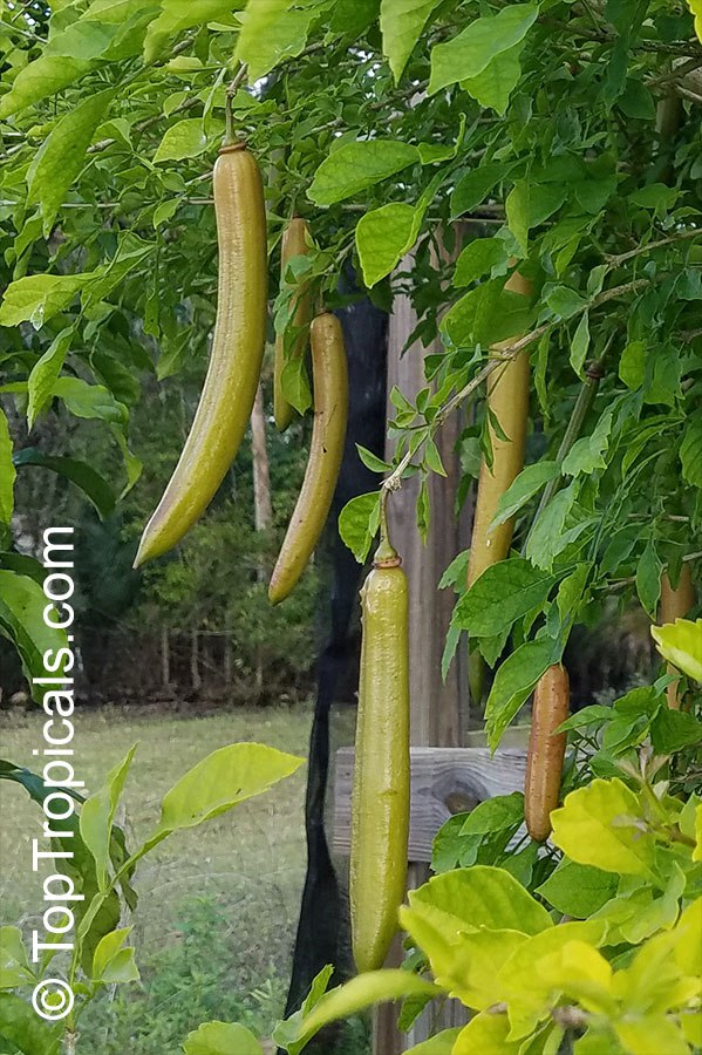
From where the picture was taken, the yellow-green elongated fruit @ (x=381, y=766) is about 111.6 cm away.
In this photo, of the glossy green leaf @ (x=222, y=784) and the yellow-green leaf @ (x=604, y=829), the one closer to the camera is the yellow-green leaf.
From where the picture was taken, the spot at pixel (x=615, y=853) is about 84.3 cm away.
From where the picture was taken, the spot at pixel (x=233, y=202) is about 113.1 cm away.
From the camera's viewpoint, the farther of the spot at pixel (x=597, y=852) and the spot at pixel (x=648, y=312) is the spot at pixel (x=648, y=312).
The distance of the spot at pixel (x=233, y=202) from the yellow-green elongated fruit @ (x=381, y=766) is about 38.4 cm.
